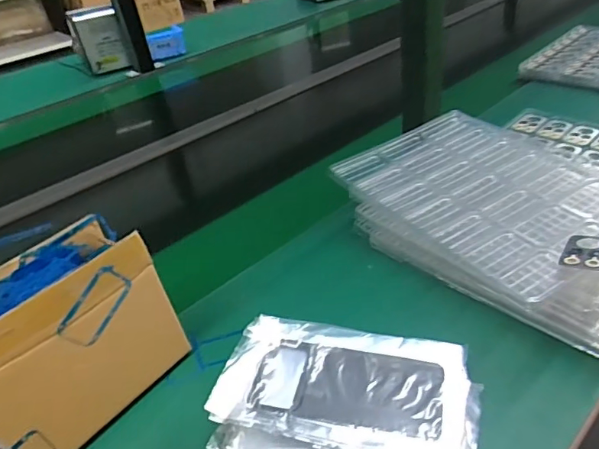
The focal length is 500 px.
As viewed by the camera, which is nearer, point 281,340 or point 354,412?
point 354,412

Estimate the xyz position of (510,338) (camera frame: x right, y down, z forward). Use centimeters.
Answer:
(20.0, 10.8, 46.1)

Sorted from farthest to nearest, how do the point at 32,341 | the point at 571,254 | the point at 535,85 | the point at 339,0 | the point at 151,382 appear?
the point at 339,0 → the point at 535,85 → the point at 151,382 → the point at 571,254 → the point at 32,341

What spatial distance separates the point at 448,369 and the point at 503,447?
2.85 inches

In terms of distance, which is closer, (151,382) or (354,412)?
(354,412)

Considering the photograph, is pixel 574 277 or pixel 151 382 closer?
pixel 574 277

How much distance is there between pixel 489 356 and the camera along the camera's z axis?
443 mm

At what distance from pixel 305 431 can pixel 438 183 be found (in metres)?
0.325

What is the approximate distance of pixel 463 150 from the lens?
0.632 metres

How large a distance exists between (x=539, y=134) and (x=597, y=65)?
276 mm

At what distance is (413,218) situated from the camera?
1.739ft

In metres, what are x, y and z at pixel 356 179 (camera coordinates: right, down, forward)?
(0.070, -0.055, 0.608)

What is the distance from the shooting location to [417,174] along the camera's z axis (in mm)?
608

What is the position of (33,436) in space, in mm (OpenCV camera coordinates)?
(-209, 168, 413)

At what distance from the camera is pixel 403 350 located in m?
0.438

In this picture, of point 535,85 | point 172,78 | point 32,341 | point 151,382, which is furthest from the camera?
point 172,78

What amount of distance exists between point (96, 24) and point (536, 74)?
3.451 feet

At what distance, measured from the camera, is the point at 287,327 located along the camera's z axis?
18.53 inches

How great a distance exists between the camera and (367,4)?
1.648m

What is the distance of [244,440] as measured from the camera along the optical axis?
0.422m

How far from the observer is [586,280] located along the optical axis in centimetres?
45.0

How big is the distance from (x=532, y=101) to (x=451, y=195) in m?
0.423

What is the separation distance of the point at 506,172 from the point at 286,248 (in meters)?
0.282
